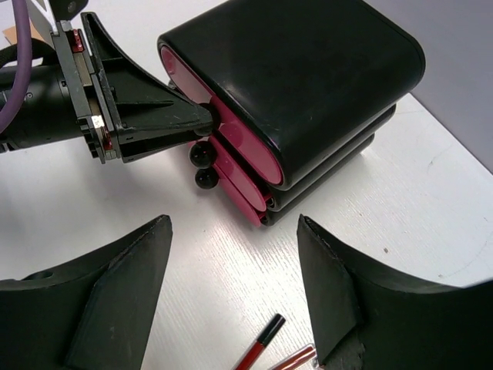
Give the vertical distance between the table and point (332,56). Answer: It's 18.4 cm up.
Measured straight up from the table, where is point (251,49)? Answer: Its height is 18.4 cm.
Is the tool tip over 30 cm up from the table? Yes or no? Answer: no
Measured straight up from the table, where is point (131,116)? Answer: It's 18.7 cm up.
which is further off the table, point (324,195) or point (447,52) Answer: Point (447,52) is higher.
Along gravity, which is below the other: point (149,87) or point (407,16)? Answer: Point (407,16) is lower.
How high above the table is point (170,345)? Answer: Its height is 0.0 cm.
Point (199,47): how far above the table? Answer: It's 18.3 cm up.
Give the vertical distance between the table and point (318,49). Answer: It's 18.4 cm up.
